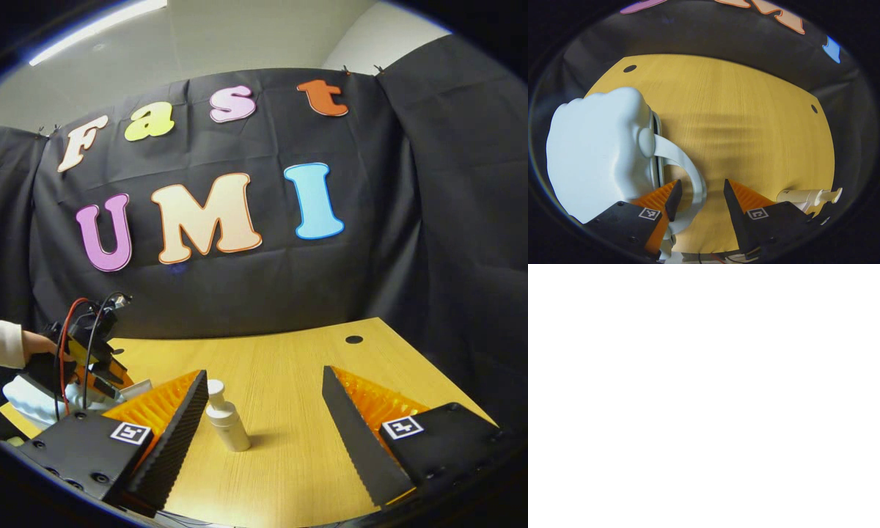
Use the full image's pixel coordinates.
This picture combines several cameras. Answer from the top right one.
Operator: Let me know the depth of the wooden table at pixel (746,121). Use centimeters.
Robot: Close to 30.6 centimeters.
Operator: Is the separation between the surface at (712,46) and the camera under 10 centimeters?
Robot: No
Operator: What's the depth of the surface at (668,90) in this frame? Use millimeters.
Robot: 316 millimeters.
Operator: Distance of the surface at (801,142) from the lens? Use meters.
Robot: Approximately 0.312 meters.
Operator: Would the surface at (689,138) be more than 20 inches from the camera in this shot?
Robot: No
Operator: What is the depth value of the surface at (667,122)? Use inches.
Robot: Looks like 10.8 inches.
